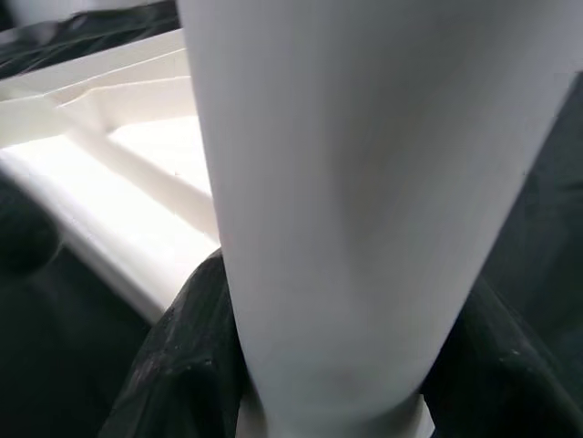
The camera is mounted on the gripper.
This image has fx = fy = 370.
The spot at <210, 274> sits 67 mm from the camera.
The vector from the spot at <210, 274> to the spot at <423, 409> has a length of 46 mm.
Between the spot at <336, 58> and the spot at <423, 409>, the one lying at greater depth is the spot at <423, 409>.
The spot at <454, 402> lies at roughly 59 mm from the camera.
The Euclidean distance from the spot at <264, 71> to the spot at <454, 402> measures 59 mm.
